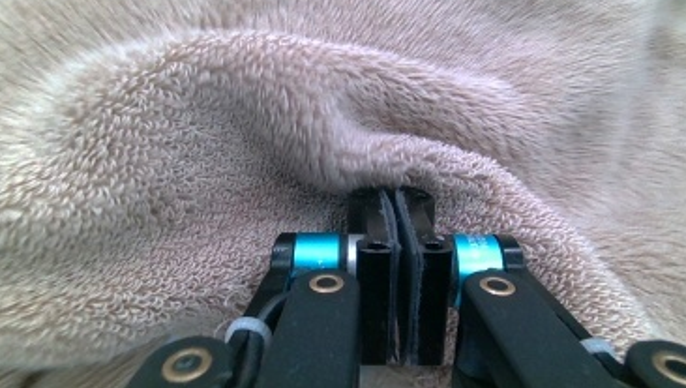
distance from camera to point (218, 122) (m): 0.131
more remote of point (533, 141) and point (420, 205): point (533, 141)
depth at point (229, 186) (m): 0.119
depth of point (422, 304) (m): 0.081
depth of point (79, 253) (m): 0.118
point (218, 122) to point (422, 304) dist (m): 0.088
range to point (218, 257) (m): 0.104
